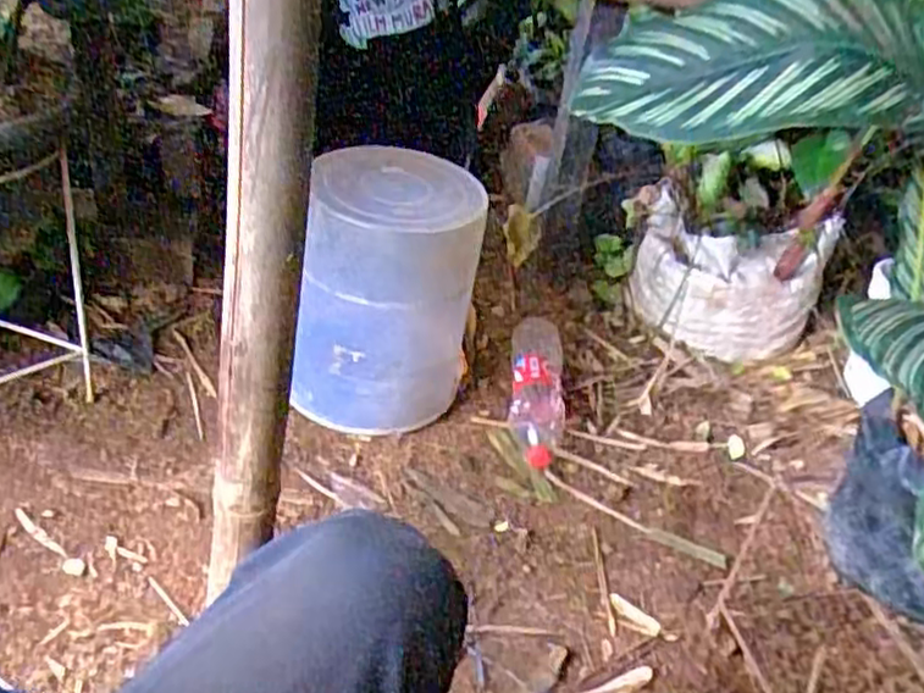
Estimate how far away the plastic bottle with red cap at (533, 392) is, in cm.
128.6
